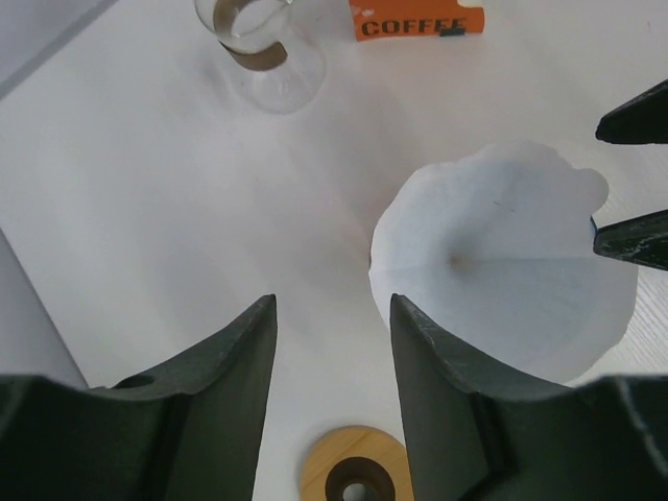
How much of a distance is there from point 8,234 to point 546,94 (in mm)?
616

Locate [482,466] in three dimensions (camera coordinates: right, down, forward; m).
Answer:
(0.022, 0.032, 0.061)

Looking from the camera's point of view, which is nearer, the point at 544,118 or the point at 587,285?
the point at 587,285

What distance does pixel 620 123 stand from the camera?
0.17 meters

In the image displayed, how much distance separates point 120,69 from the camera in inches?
18.38

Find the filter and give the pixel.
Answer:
[506,282]

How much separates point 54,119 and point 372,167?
1.258 feet

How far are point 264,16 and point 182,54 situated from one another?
0.18 metres

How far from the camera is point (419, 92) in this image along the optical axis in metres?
0.41

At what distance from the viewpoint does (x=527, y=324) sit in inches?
6.86

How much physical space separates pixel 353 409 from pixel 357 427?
1.7cm

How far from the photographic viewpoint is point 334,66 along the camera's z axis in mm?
424

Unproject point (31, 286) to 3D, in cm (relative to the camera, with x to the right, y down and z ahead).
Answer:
(-36.6, 3.9, 48.2)

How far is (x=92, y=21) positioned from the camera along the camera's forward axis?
481 mm

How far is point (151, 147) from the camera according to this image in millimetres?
456

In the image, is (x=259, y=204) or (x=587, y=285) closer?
(x=587, y=285)

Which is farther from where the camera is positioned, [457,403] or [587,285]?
[587,285]

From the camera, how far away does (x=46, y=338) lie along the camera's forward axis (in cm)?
47.5
